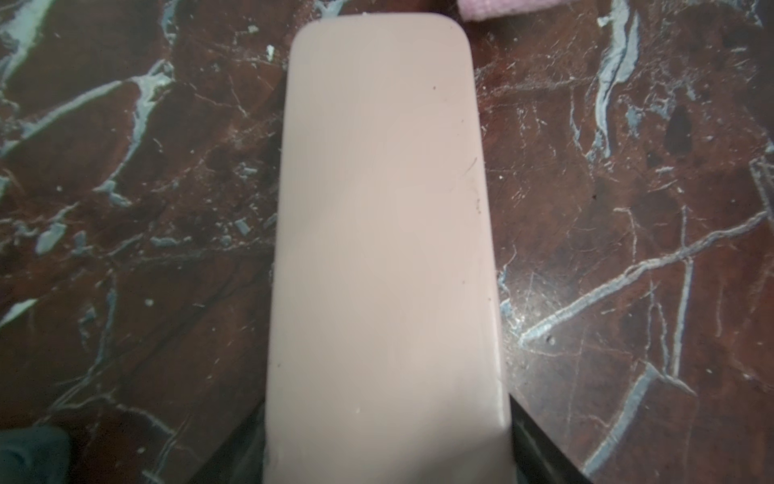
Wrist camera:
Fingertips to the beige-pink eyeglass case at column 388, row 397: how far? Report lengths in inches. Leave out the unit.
1.3
